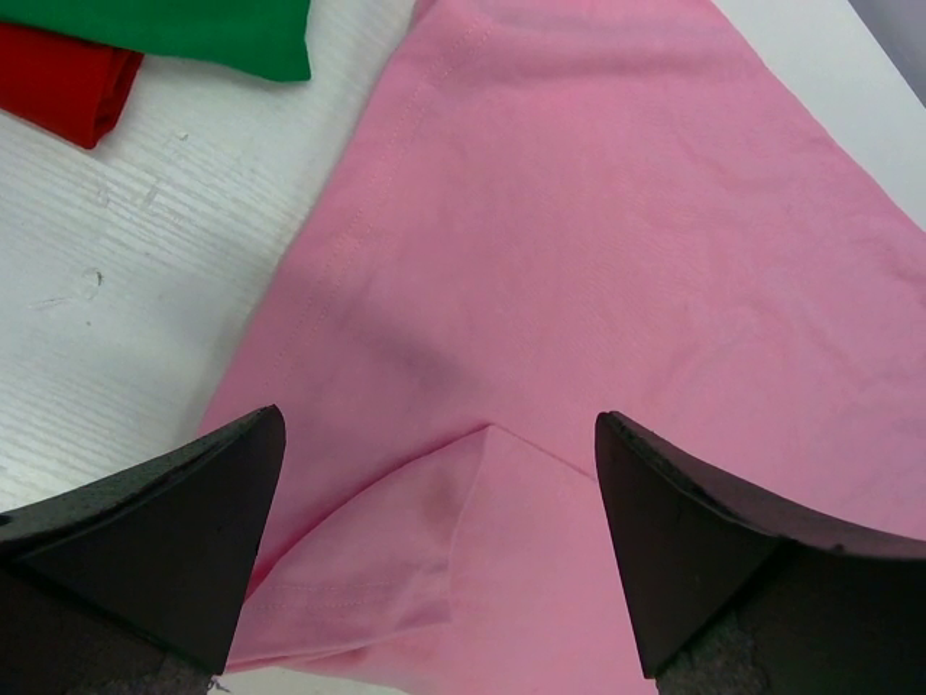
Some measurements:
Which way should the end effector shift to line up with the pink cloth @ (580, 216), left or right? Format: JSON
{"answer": "right"}
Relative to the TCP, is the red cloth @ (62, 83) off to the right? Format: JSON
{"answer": false}
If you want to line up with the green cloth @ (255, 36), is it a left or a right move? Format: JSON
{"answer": "left"}
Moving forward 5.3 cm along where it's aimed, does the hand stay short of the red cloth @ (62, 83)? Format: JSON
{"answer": true}
